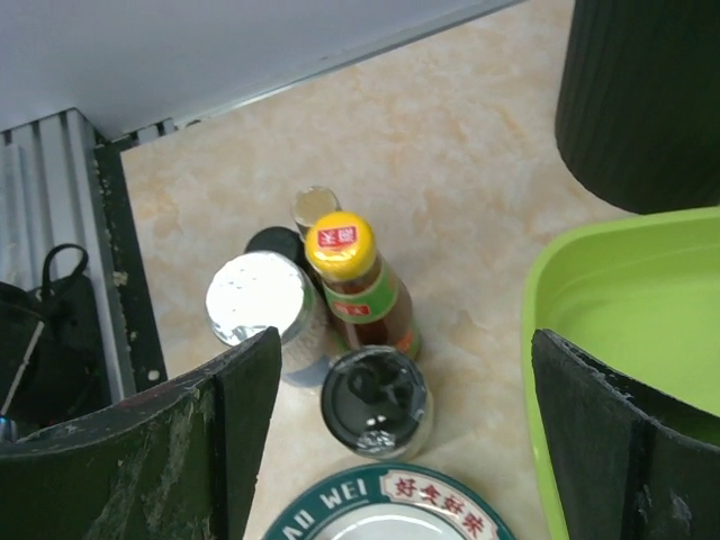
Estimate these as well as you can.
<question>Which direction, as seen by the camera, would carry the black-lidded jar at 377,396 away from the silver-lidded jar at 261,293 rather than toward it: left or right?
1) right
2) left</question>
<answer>1) right</answer>
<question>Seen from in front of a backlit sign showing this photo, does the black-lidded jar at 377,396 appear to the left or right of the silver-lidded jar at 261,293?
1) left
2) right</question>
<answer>2) right</answer>
